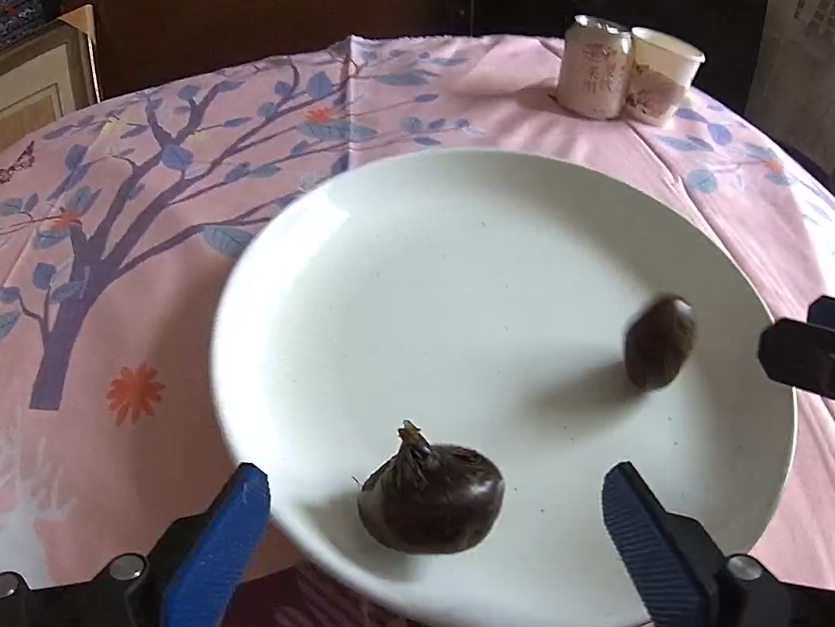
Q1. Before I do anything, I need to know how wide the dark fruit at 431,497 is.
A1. The dark fruit at 431,497 measures 1.6 in across.

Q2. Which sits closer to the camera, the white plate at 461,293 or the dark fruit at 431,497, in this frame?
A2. Between the white plate at 461,293 and the dark fruit at 431,497, the one closer to the camera is the dark fruit.

